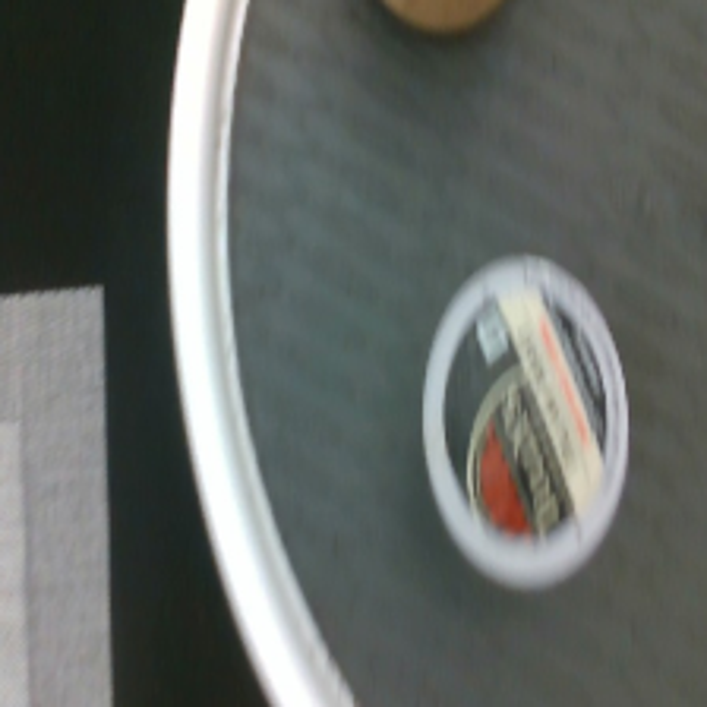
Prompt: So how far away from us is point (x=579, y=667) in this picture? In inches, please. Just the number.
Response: 9

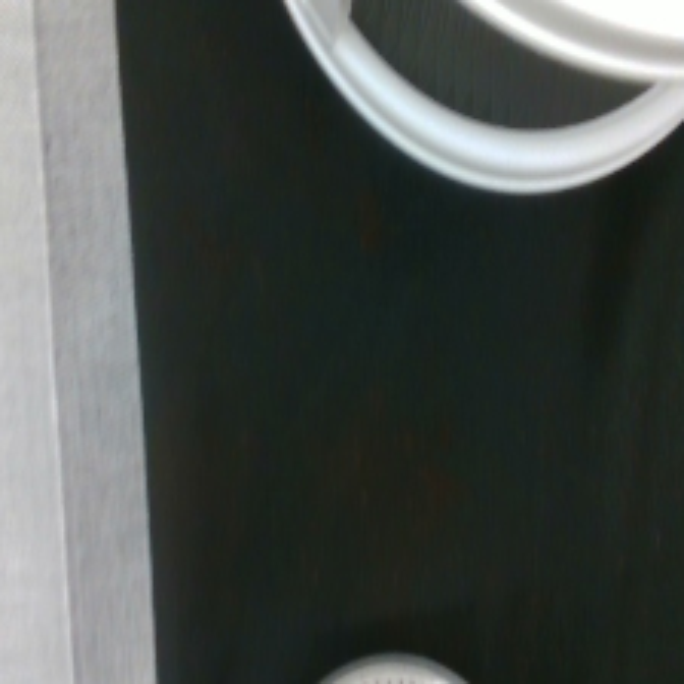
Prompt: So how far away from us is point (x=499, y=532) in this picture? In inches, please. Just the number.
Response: 16

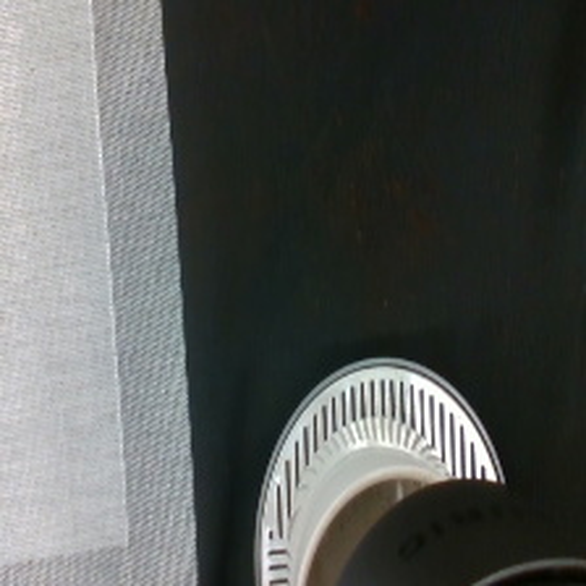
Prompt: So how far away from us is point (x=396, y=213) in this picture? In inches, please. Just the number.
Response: 16

